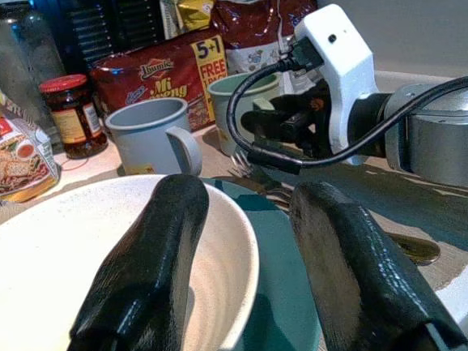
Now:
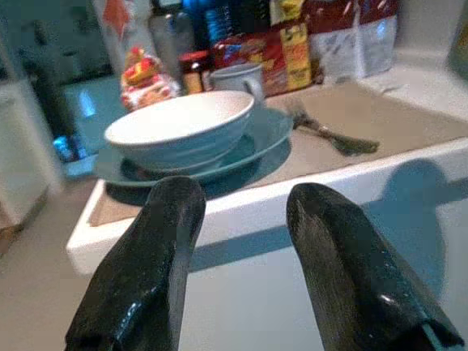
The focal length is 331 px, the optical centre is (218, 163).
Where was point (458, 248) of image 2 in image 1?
out of view
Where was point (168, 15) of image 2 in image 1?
[10, 20]
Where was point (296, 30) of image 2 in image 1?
[211, 44]
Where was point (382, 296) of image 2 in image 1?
on the gripper
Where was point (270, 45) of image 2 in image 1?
[180, 67]
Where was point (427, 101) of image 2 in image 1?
hidden
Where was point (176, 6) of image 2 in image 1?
[22, 6]
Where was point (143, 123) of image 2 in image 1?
out of view
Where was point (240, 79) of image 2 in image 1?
[160, 131]
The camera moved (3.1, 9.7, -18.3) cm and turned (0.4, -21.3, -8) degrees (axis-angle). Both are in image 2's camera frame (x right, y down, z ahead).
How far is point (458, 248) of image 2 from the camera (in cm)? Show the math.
Same point in image 1: out of view, so can't triangulate
Estimated depth ≈ 37.2 cm
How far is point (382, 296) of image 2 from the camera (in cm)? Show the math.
Same point in image 1: it moves with the camera, so can't triangulate
Estimated depth ≈ 5.6 cm
